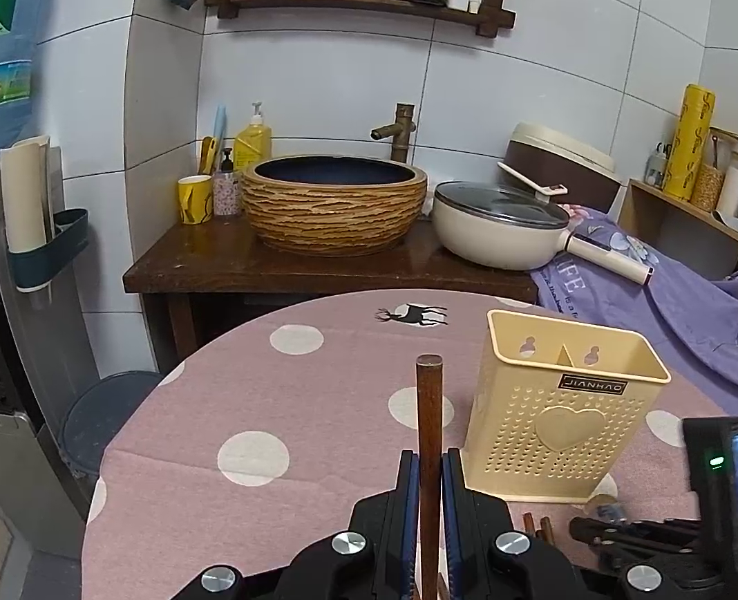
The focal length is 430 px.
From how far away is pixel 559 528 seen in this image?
0.301 m

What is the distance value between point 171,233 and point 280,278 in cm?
36.7

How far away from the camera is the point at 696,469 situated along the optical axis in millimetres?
152

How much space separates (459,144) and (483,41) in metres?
0.304

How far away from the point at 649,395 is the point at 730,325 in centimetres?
64.1

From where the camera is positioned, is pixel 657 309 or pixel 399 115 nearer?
pixel 657 309

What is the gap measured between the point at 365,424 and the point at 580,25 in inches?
46.89

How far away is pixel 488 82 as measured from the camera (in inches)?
39.48

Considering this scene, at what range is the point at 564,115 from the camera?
1042 millimetres

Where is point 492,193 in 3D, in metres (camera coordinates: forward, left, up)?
(0.852, -0.253, 0.230)

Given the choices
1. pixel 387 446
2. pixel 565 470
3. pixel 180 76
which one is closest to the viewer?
pixel 565 470

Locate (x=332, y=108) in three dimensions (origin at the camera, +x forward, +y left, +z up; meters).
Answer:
(1.025, 0.109, 0.499)

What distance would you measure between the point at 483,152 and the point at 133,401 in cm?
105.5

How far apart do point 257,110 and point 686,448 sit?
3.515 ft

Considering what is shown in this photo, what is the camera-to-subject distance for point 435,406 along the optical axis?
10.7cm

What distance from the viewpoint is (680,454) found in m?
0.371

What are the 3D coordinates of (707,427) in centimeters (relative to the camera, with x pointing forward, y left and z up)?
(15.3, -16.6, -5.9)

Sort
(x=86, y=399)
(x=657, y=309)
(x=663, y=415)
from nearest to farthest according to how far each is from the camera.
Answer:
1. (x=663, y=415)
2. (x=657, y=309)
3. (x=86, y=399)

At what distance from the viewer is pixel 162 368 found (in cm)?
89.5

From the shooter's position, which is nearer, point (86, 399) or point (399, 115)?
point (86, 399)

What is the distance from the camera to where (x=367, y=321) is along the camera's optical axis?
23.39 inches

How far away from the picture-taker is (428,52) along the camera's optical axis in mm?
965

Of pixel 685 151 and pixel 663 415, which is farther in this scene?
pixel 685 151
